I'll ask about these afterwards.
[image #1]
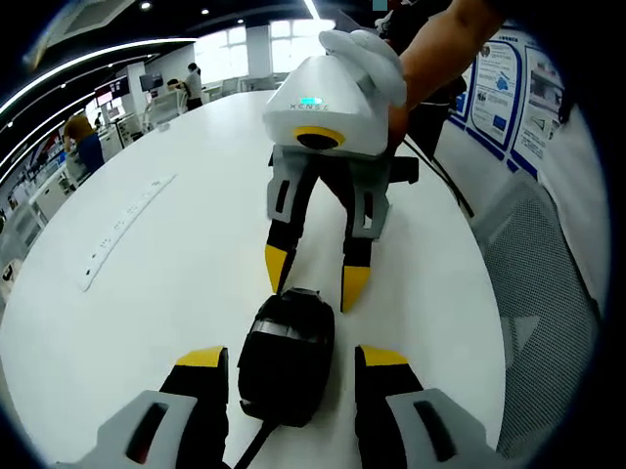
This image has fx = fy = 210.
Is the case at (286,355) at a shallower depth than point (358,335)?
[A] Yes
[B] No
A
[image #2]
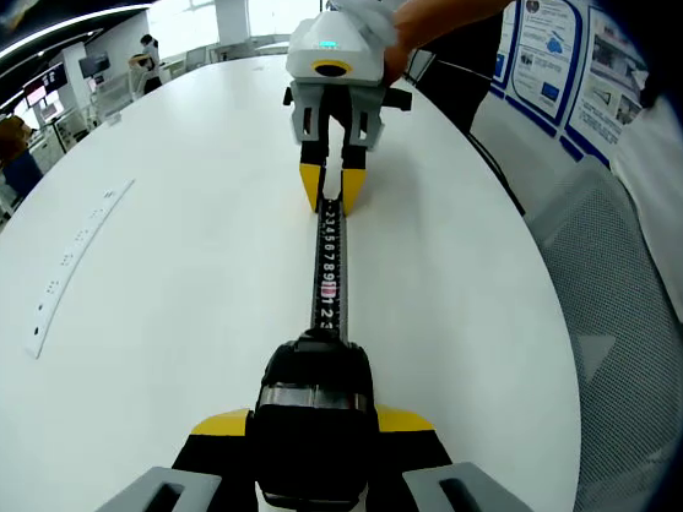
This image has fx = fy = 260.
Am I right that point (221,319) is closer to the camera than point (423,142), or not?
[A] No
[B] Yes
B
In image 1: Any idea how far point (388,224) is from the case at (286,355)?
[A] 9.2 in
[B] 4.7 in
A
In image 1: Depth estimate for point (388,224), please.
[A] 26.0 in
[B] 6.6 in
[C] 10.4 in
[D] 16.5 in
C
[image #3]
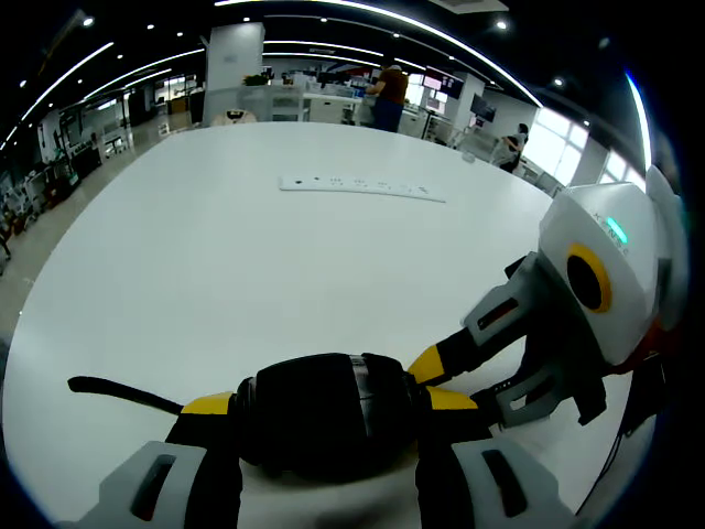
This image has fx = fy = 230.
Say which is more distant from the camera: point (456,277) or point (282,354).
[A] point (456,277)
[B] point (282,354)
A
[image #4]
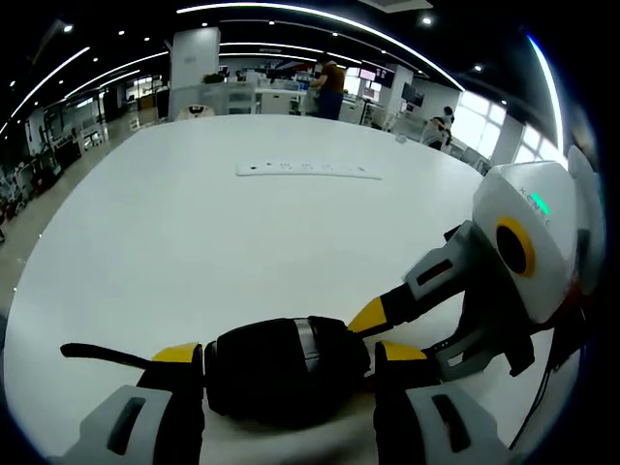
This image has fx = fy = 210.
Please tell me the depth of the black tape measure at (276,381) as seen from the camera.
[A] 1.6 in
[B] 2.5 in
B
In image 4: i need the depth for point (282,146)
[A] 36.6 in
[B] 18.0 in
B
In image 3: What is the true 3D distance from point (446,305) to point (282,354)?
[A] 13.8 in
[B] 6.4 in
B
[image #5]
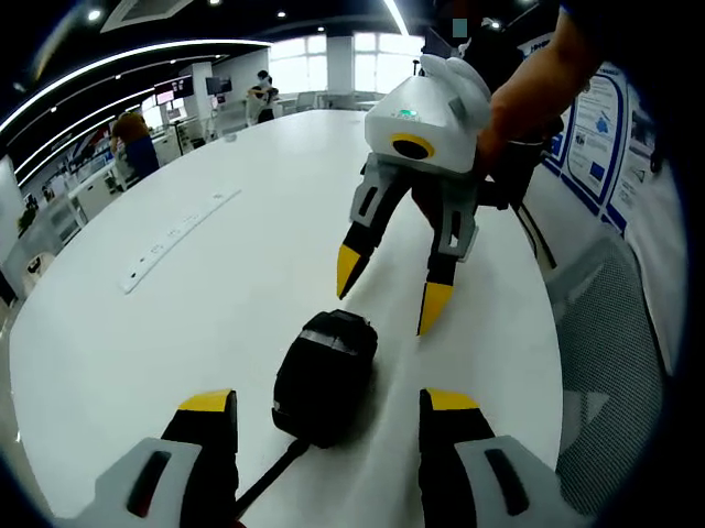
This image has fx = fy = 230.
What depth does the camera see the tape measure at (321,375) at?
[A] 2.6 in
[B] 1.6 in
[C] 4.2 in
C
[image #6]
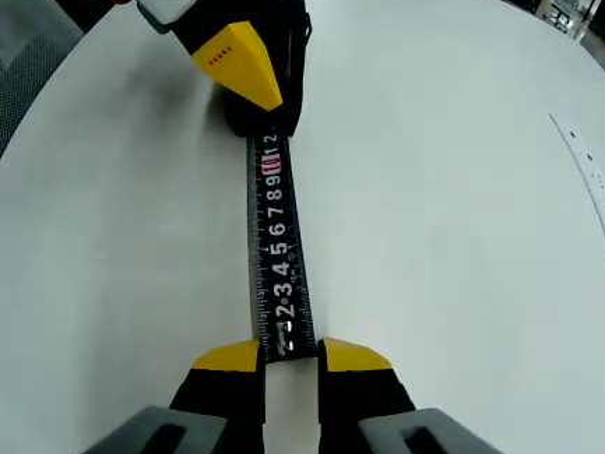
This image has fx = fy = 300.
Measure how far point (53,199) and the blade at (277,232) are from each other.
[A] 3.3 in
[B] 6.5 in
B
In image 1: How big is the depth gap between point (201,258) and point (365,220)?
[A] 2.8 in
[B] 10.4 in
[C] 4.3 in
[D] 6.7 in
A
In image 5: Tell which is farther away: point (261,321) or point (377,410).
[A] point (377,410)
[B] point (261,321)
B
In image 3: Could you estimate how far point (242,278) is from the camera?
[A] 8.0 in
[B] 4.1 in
A
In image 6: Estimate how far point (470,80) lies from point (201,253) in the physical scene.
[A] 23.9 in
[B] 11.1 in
B
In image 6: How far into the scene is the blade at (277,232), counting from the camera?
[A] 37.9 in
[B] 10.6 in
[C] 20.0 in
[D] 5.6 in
D
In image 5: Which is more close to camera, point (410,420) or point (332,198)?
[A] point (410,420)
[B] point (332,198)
A
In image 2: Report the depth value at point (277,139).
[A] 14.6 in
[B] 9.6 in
A
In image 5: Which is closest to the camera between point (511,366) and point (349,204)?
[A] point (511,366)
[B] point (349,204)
A
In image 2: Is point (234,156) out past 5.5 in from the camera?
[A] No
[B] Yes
B
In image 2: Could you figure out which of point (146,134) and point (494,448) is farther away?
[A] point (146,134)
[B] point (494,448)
A
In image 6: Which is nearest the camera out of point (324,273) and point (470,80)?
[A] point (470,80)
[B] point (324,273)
B
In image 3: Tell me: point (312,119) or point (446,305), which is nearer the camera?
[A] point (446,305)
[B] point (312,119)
A
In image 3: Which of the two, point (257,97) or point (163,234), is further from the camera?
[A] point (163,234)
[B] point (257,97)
B
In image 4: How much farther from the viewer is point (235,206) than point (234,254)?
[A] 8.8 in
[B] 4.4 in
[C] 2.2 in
C
